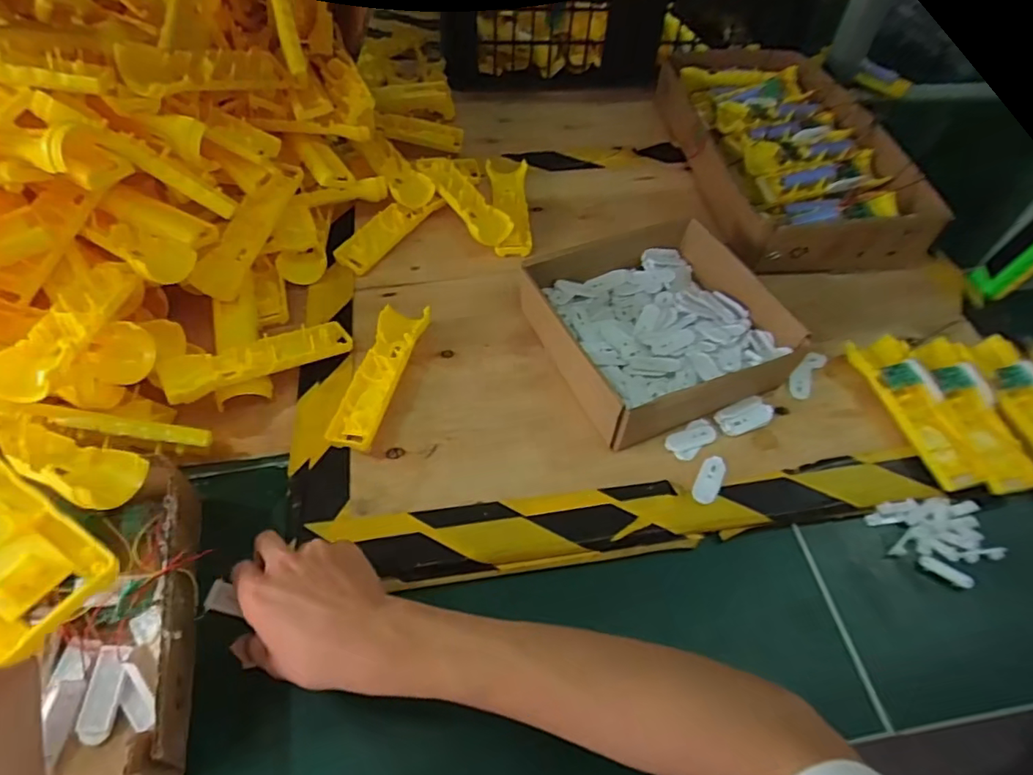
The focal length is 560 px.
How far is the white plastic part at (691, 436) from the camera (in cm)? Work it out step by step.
Edge pixels: (665, 447), (714, 427)
Actual size ≈ 4.9 cm
Size in the image = sqrt((714 - 665)^2 + (447 - 427)^2) = 53 px
Distance from the camera = focal length * actual size / size in the image = 560 * 4.9 / 53 = 51.8 cm
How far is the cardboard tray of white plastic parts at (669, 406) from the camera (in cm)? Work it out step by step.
Edge pixels: (562, 377), (772, 294)
Actual size ≈ 22.4 cm
Size in the image = sqrt((772 - 562)^2 + (377 - 294)^2) = 226 px
Distance from the camera = focal length * actual size / size in the image = 560 * 22.4 / 226 = 55.5 cm
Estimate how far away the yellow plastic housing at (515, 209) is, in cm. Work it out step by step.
Edge pixels: (506, 158), (512, 256)
Actual size ≈ 12.0 cm
Size in the image = sqrt((512 - 506)^2 + (256 - 158)^2) = 98 px
Distance from the camera = focal length * actual size / size in the image = 560 * 12.0 / 98 = 68.6 cm
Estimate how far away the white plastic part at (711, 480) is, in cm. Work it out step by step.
Edge pixels: (719, 456), (700, 504)
Actual size ≈ 4.4 cm
Size in the image = sqrt((719 - 700)^2 + (504 - 456)^2) = 52 px
Distance from the camera = focal length * actual size / size in the image = 560 * 4.4 / 52 = 47.4 cm
